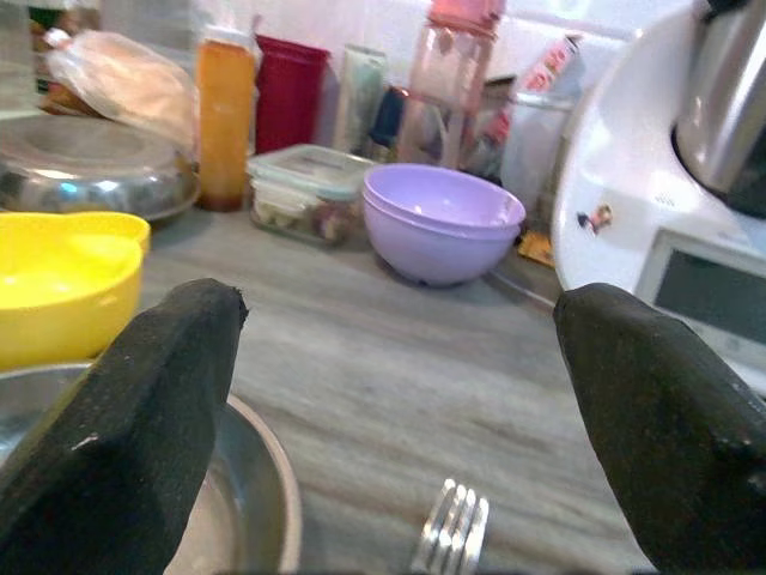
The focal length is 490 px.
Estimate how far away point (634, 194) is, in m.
0.394
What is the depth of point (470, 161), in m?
0.579
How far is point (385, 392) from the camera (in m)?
0.283
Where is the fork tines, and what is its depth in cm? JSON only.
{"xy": [454, 527], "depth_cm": 21.0}
